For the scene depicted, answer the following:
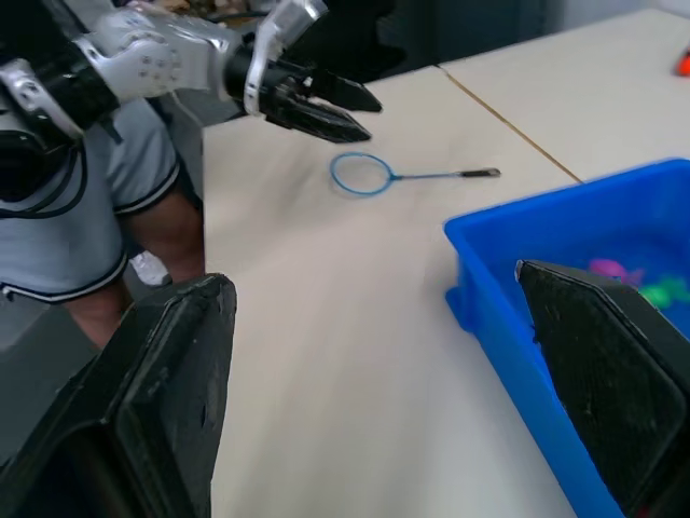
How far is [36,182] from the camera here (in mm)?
357

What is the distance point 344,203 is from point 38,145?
29.1 cm

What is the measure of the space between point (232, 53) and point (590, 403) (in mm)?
376

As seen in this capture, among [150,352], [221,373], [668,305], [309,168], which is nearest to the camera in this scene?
[150,352]

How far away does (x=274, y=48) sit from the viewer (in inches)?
14.34

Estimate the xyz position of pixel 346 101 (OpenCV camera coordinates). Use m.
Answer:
(0.000, -0.157, 0.430)

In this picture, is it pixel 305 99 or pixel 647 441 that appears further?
pixel 305 99

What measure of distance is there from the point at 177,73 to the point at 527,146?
0.400m

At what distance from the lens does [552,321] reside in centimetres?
8.7

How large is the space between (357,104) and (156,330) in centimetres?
40.6

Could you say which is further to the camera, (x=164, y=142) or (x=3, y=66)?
(x=164, y=142)

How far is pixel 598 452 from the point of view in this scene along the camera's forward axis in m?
0.073

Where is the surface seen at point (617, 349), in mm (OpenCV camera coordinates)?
(43, 15, 66)

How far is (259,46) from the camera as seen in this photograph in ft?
1.180

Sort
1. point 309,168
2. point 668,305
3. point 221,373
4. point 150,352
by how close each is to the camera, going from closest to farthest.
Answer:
1. point 150,352
2. point 221,373
3. point 668,305
4. point 309,168

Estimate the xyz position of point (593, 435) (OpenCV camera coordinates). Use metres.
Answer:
(0.044, 0.032, 0.074)

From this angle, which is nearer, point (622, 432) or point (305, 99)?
point (622, 432)

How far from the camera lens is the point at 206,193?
0.653 meters

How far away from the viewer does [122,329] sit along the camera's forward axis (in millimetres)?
65

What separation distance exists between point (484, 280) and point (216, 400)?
22.0 cm

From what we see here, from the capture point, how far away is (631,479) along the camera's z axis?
6.5cm

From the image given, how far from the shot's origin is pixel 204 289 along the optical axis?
0.080 m

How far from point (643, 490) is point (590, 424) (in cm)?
1.3
